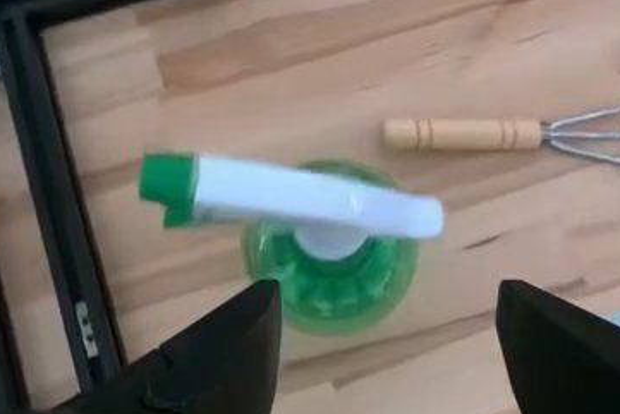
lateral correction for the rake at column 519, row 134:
right
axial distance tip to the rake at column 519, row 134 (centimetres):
22
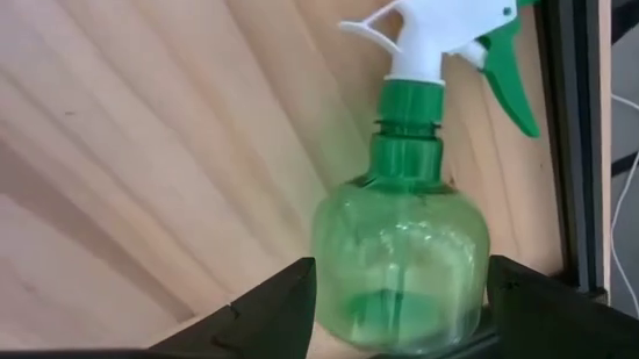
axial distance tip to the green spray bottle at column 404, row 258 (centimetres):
5
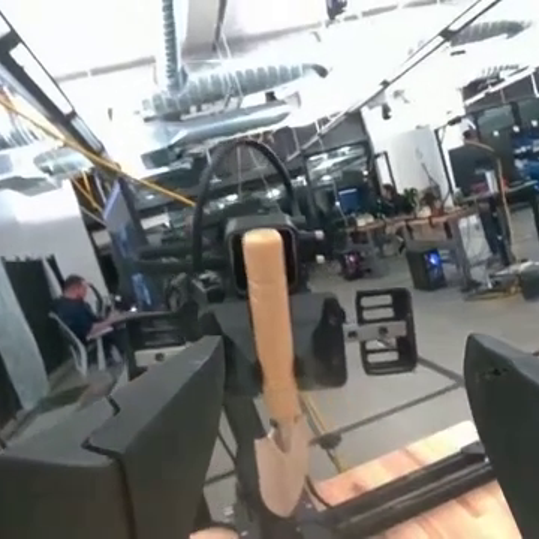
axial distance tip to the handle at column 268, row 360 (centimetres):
10
